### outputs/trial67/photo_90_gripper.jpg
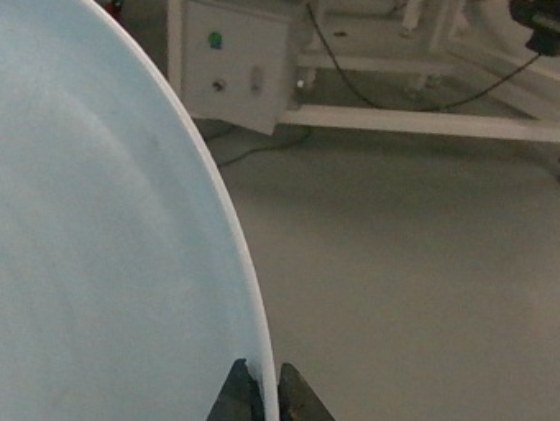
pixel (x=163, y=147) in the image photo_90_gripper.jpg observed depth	10.2 cm
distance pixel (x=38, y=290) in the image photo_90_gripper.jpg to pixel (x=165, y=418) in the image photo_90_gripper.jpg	3.9 cm
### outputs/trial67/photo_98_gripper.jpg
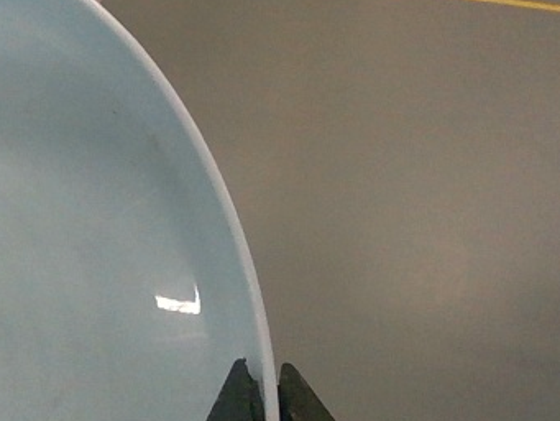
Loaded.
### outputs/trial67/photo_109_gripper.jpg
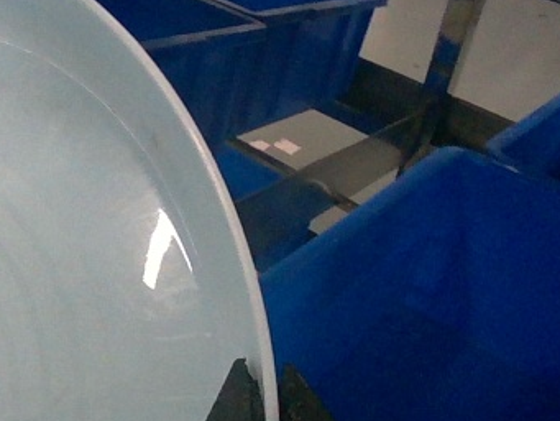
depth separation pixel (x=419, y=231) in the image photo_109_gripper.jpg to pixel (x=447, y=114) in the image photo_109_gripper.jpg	50.4 cm
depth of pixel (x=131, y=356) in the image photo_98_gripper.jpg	11.3 cm
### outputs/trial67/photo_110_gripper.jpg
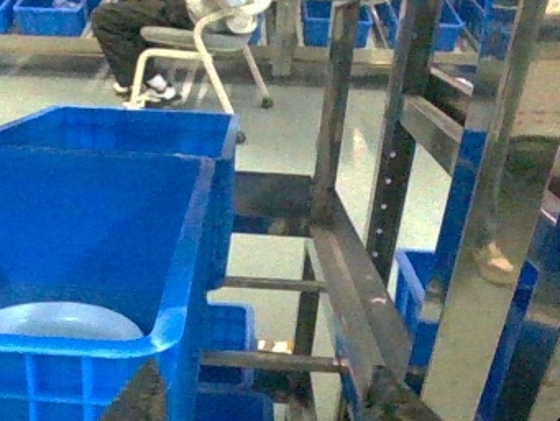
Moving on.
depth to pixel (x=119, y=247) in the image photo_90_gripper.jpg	11.6 cm
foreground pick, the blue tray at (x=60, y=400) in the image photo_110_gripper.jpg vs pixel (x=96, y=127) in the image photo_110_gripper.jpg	The blue tray at (x=60, y=400) in the image photo_110_gripper.jpg
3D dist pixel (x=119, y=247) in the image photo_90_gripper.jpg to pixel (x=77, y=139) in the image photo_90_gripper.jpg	2.2 cm
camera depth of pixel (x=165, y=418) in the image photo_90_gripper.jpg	10.0 cm
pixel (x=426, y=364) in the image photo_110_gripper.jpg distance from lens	42.2 cm
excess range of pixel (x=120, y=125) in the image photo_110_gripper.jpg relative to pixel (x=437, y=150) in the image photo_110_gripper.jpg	31.6 cm
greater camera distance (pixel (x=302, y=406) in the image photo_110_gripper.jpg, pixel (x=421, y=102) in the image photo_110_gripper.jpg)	Pixel (x=302, y=406) in the image photo_110_gripper.jpg
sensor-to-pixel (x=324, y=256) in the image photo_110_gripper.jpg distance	97.7 cm
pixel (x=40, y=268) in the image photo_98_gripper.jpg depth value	12.1 cm
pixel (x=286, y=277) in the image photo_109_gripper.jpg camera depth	37.0 cm
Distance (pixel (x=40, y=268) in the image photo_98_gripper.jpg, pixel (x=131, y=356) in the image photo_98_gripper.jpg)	2.6 cm
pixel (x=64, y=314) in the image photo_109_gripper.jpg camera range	11.6 cm
